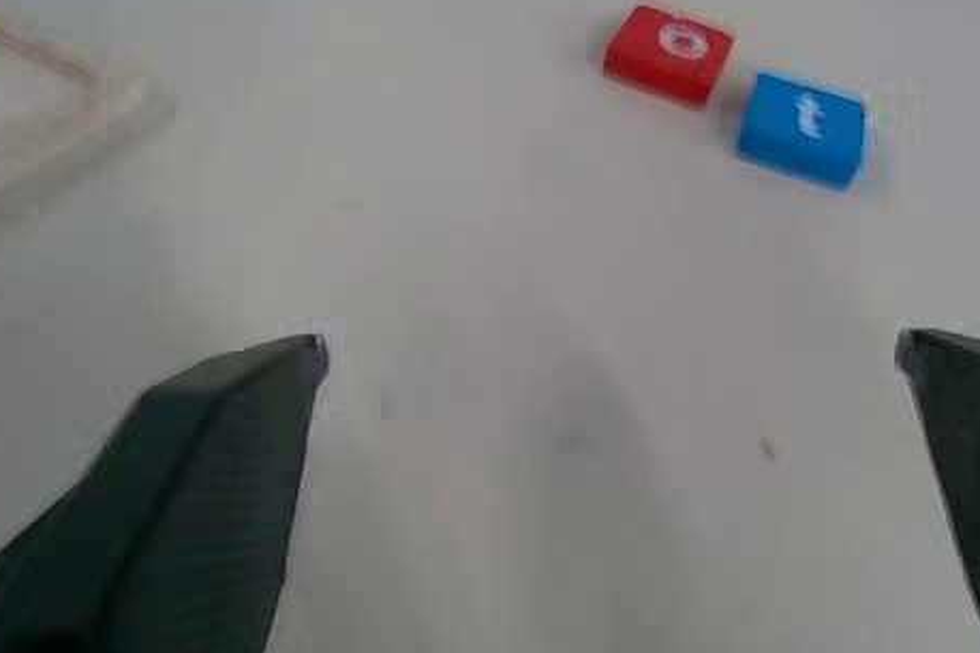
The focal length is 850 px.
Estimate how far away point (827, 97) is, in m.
0.250
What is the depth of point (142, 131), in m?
0.207
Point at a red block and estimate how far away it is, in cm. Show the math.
Location: (668, 54)
Endpoints: (617, 35), (717, 72)
Apparent span = sqrt((717 - 617)^2 + (72 - 35)^2) = 107 px
True span ≈ 3.2 cm
Depth = focal length * true span / apparent span = 850 * 3.2 / 107 = 25.4 cm
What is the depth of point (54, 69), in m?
0.214
